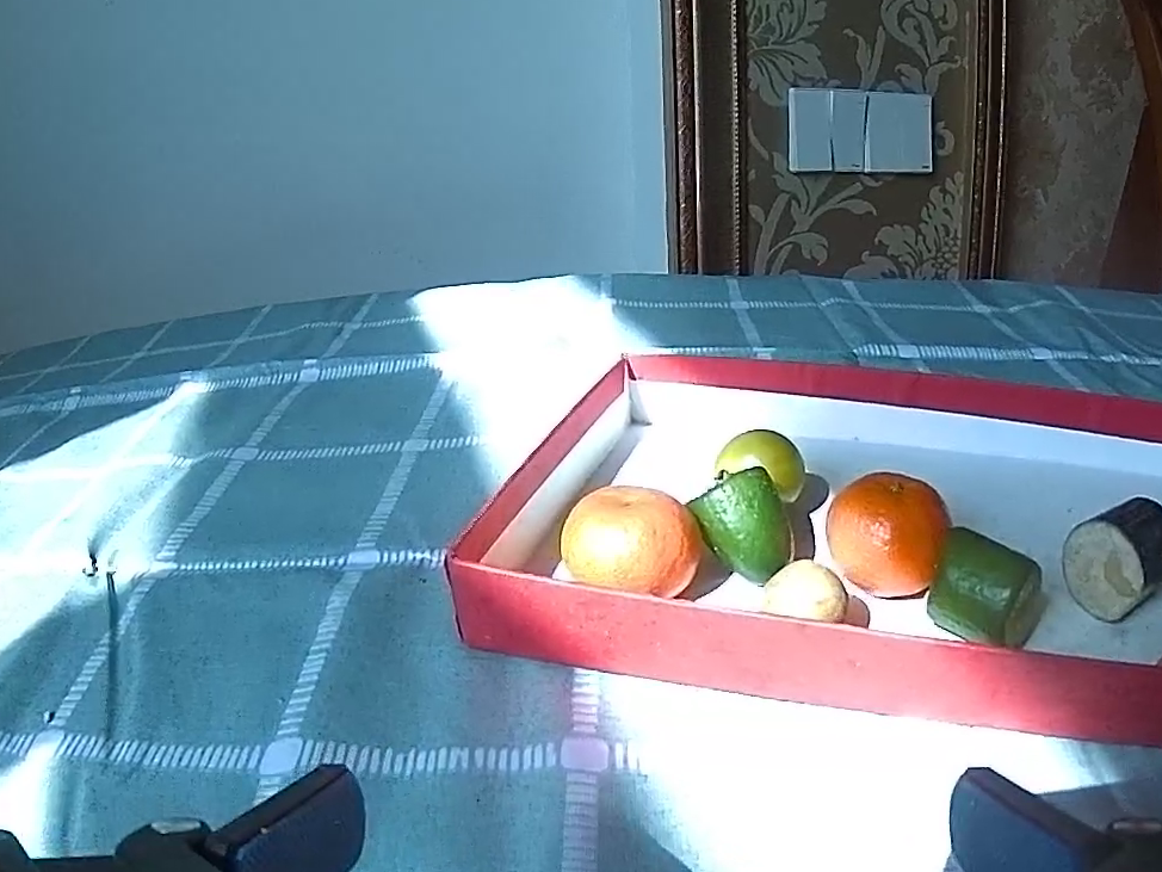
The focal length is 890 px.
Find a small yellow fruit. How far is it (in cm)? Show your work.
Location: (803, 589)
Endpoints: (766, 583), (848, 596)
Apparent size = √((848 − 766)² + (596 − 583)²) = 83 px
Physical size ≈ 2.6 cm
Distance from the camera = focal length × physical size ÷ apparent size = 890 × 2.6 ÷ 83 = 27.9 cm
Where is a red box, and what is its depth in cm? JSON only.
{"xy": [1036, 455], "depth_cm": 37.8}
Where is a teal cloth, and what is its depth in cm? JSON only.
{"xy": [141, 579], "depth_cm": 32.0}
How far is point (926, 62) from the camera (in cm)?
83.1
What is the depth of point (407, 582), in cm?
31.6
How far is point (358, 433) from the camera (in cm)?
43.5
